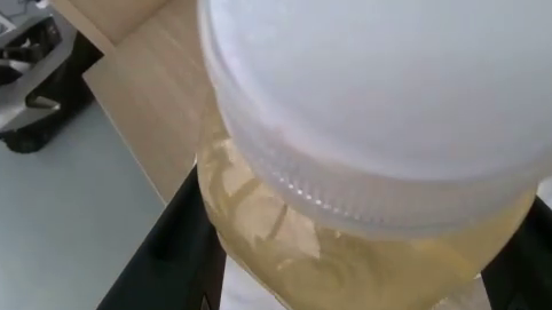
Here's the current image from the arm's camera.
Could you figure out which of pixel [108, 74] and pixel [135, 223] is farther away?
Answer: Pixel [135, 223]
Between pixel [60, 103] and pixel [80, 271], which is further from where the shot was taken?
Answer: Pixel [60, 103]
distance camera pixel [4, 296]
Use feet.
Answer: 4.5 ft
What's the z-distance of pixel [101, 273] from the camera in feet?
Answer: 4.2 ft
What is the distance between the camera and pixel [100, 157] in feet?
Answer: 5.2 ft
